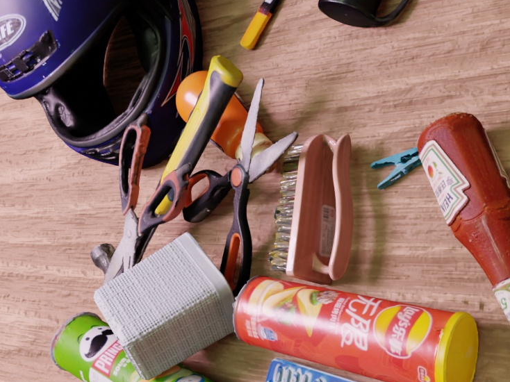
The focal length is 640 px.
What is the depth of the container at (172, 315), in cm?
63.7
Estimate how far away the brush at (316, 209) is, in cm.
61.5
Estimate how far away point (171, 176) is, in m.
0.679
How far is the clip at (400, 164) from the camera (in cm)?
60.5
